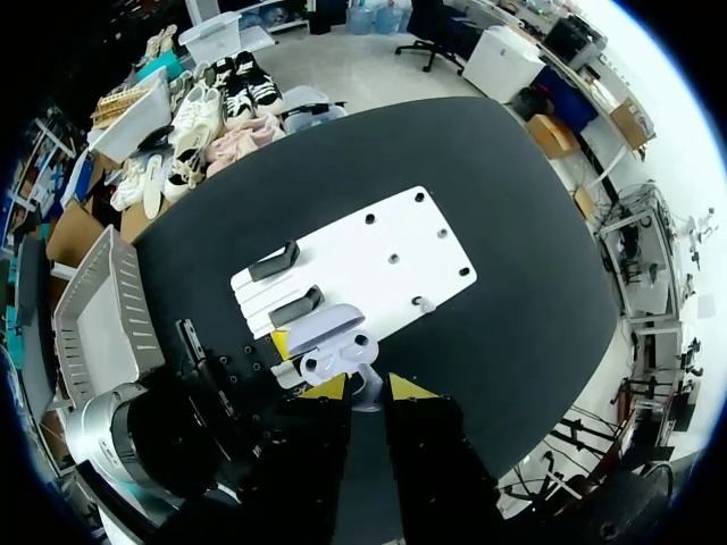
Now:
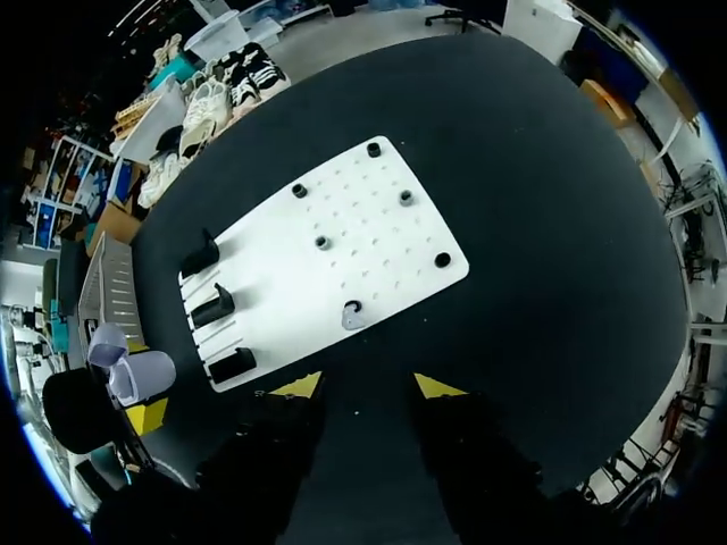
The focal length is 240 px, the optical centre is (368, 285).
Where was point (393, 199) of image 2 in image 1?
[434, 232]
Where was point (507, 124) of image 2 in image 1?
[492, 183]
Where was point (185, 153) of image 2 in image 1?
[180, 157]
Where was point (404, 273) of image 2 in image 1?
[444, 279]
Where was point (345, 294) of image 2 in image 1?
[413, 292]
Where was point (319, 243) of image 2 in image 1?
[392, 258]
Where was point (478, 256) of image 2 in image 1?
[482, 268]
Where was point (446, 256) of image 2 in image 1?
[467, 269]
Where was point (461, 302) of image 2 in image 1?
[474, 296]
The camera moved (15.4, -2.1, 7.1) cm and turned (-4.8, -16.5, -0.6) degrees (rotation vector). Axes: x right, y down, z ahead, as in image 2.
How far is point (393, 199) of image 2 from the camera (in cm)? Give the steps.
Same point in image 1: (434, 232)
Lens distortion: small
Corrected for the turn = (434, 232) rotated by (4.8, 16.5, 0.6) degrees = (521, 203)
Disparity in x = 521 - 393 = 128 px
Pixels from centre = 521 - 368 = 153 px
Depth = (focal length × move right - pixels from centre × move ahead) / disparity = (240 × 15.4 - 153 × 7.1) / 128 = (3696 - 1086.3) / 128 = 2609.7 / 128 = 20.4 cm
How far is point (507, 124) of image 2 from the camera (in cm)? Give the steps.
Same point in image 1: (492, 183)
Lens distortion: too large to triangulate
Depth ≈ 19.1 cm
